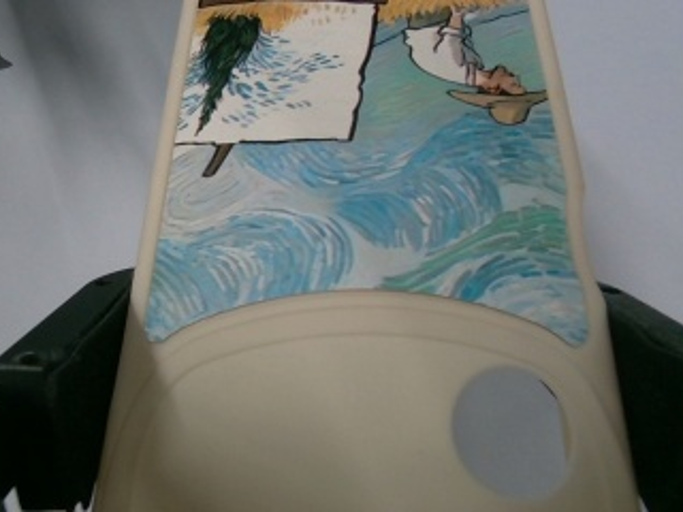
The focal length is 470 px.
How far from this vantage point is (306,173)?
0.248 feet

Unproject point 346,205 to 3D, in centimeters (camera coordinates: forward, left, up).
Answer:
(7.3, -0.1, 0.8)

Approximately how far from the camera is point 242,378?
0.07 metres

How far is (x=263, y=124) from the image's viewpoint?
0.260 feet

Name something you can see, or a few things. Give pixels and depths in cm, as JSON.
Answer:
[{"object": "phone case", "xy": [361, 321], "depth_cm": 6.8}]

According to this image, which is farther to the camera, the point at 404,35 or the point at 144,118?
the point at 144,118

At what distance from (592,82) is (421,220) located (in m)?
0.17

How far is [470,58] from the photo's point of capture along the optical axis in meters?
0.08

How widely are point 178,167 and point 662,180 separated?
0.612ft

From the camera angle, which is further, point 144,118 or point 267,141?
point 144,118

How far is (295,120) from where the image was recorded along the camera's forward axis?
8.0 cm

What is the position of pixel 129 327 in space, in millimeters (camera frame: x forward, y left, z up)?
(69, 33, -11)

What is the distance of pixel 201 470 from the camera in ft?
0.20

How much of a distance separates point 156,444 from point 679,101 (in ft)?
0.75

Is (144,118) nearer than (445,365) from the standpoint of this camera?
No

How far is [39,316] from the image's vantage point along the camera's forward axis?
0.18 metres

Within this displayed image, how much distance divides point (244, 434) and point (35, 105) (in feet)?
0.72

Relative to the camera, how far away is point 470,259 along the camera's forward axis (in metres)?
0.07
